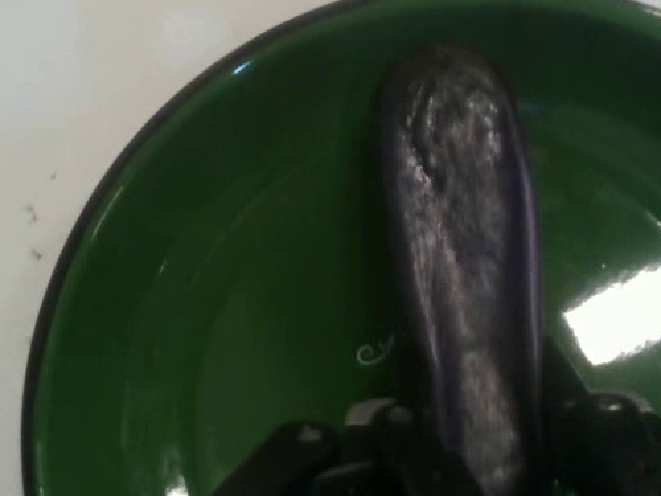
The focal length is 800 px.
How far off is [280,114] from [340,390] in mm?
83

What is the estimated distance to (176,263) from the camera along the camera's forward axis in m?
0.234

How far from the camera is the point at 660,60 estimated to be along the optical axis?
21.7 centimetres

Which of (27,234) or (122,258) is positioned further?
(27,234)

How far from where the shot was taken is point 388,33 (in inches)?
9.03

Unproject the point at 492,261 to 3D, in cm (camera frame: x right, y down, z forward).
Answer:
(3.4, 0.3, 16.9)

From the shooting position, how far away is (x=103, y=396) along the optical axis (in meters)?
0.222

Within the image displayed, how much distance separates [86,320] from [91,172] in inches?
2.21

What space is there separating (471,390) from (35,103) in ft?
0.586

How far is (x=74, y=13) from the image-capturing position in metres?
0.270

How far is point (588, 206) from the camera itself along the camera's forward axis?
229mm

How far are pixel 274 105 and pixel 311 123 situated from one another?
0.041 feet

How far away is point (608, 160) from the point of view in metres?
0.230

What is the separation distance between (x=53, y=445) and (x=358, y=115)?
0.410ft

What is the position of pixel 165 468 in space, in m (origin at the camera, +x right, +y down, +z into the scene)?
(-0.046, 0.061, 0.223)

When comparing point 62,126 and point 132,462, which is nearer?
point 132,462

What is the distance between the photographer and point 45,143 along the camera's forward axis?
0.851ft

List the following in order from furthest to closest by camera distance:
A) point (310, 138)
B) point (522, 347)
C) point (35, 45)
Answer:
1. point (35, 45)
2. point (310, 138)
3. point (522, 347)

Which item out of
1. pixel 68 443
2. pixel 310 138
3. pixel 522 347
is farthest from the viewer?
pixel 310 138

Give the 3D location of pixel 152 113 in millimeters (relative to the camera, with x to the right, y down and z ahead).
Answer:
(-57, -43, 257)

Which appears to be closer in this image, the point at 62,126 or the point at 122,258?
the point at 122,258

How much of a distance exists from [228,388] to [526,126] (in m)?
0.116

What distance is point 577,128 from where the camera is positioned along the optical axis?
0.763ft
